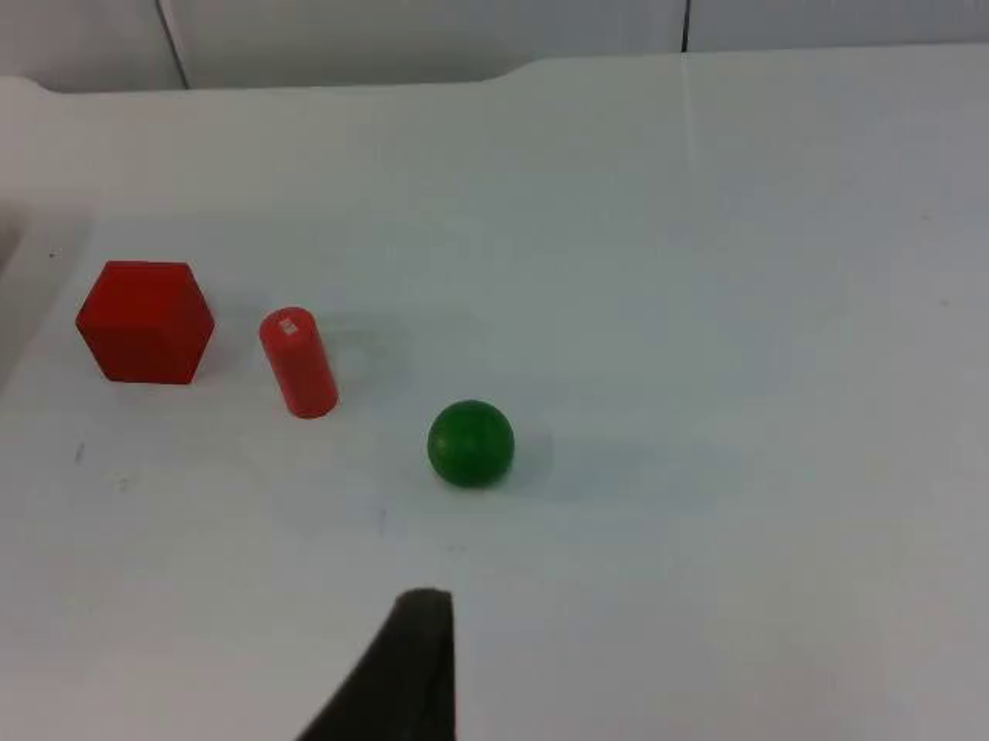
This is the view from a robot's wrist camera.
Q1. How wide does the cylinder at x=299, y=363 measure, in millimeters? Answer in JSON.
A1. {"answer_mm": 30}

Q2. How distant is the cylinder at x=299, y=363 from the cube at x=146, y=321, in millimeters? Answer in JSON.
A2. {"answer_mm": 90}

